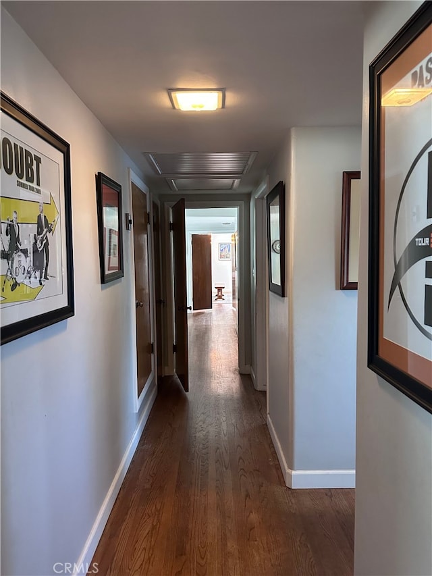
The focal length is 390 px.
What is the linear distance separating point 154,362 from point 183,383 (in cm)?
36

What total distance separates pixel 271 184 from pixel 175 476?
2.15 metres

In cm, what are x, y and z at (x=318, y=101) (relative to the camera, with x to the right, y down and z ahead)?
(48, -87, 181)

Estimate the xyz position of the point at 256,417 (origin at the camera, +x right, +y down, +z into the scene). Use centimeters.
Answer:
(35, 113, 337)

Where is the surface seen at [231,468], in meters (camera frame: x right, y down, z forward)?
(0.11, 1.20, 2.58)

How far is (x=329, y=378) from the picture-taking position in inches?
91.0

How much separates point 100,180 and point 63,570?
1710 mm

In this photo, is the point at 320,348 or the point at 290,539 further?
the point at 320,348

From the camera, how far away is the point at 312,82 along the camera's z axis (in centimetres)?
161

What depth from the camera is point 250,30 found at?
1.21 m

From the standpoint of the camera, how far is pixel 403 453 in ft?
3.21

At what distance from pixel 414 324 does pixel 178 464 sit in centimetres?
219

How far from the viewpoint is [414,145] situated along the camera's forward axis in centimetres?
87

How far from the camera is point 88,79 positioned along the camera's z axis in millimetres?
1547

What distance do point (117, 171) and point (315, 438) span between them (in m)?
2.04

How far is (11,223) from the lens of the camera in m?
1.10

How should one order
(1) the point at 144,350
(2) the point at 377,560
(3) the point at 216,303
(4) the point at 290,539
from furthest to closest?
(3) the point at 216,303
(1) the point at 144,350
(4) the point at 290,539
(2) the point at 377,560

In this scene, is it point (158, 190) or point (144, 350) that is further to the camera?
point (158, 190)

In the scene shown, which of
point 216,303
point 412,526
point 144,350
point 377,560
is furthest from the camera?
point 216,303

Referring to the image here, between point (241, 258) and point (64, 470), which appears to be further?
point (241, 258)

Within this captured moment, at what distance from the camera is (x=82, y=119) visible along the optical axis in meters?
1.77

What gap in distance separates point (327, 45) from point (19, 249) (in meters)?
1.21

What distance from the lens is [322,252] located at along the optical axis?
2.25 meters
